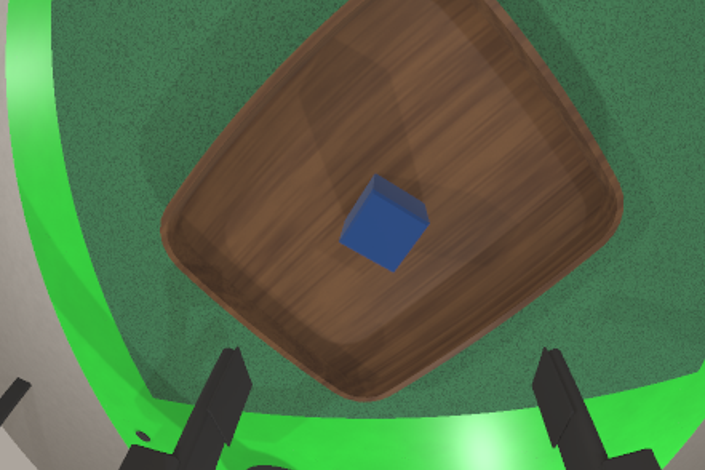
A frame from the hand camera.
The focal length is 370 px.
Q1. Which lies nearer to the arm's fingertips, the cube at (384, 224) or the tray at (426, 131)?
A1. The cube, it's closer.

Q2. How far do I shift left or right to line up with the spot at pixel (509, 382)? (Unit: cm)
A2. Roughly 9.3 cm right.

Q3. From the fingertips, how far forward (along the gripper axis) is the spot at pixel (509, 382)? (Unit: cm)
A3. That'd be 10.9 cm.

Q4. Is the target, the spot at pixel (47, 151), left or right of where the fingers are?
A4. Left, judging by the image.

